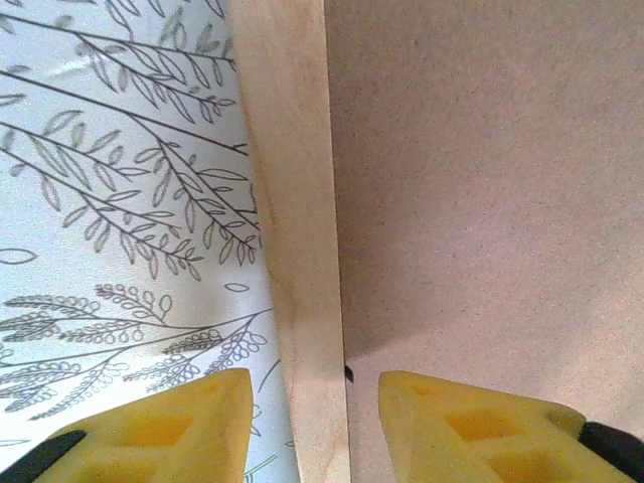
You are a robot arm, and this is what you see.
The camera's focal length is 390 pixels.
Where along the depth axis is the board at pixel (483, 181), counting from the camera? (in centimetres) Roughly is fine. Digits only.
9

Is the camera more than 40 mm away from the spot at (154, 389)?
Yes.

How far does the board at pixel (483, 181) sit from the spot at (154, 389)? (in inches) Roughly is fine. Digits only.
4

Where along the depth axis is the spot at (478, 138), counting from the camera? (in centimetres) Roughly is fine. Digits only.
8

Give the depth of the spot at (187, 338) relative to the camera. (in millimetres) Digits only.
101

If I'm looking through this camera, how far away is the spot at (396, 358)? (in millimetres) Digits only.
110

